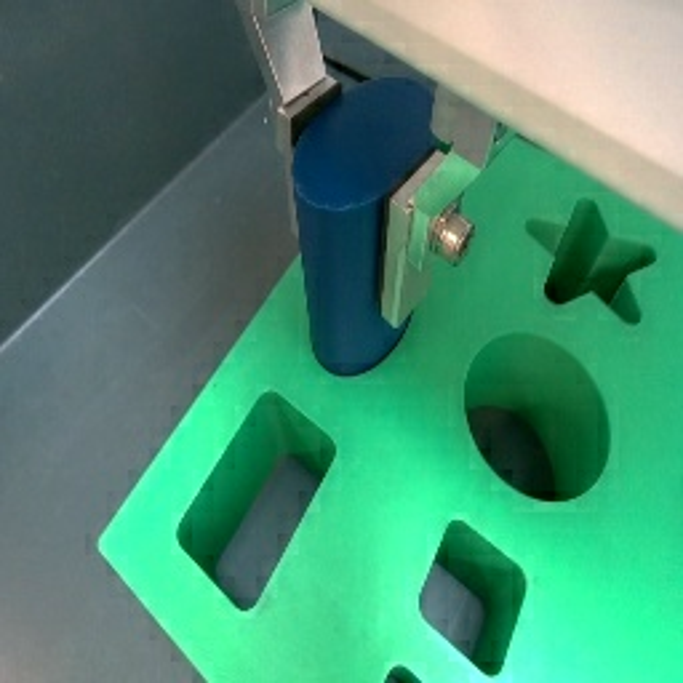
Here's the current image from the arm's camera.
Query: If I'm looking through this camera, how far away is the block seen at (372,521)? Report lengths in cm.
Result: 13.9 centimeters
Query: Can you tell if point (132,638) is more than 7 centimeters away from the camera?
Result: yep
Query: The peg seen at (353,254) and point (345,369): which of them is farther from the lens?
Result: point (345,369)
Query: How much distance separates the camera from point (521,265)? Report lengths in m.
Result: 0.182 meters
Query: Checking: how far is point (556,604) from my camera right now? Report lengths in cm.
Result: 12.7 centimeters
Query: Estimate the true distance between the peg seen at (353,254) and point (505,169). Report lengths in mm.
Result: 129 millimeters
